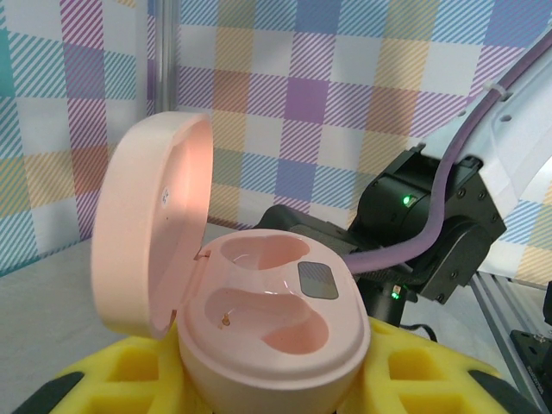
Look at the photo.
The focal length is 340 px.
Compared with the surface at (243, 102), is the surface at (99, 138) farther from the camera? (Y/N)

N

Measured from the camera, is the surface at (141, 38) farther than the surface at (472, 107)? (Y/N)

Y

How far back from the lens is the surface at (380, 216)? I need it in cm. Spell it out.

twenty-four centimetres

